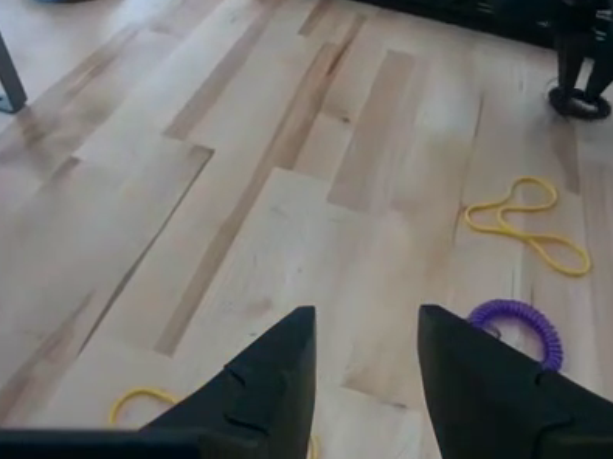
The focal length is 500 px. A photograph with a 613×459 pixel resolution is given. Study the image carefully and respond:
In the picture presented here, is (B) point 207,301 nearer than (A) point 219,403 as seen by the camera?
No

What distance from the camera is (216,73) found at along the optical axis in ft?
1.399

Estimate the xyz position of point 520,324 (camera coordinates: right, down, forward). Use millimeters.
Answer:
(123, 55, 284)

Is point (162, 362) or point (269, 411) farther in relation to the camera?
point (162, 362)

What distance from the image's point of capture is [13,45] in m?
0.427

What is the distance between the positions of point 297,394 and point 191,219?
25.7cm

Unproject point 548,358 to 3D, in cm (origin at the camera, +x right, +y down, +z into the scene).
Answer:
(13.1, 7.0, 26.6)

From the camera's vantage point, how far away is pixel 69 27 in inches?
17.91

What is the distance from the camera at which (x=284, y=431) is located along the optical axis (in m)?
0.065

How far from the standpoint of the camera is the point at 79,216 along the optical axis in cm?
31.3

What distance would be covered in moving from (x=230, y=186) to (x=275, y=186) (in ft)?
0.099

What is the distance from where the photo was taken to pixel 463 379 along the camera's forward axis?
8.1 cm

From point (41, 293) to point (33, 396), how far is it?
59mm

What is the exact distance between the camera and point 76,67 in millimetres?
415

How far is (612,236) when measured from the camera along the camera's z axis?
338 millimetres

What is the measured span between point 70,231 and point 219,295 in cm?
10.1

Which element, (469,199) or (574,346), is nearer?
(574,346)

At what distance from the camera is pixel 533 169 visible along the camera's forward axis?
14.94 inches

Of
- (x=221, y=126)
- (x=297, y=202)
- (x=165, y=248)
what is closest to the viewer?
(x=165, y=248)

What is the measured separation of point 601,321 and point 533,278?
0.149 feet

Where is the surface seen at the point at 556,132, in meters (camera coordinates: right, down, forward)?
(0.209, -0.081, 0.413)

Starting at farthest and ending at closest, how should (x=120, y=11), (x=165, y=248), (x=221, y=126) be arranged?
(x=120, y=11)
(x=221, y=126)
(x=165, y=248)

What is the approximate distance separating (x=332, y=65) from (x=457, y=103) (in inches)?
4.50
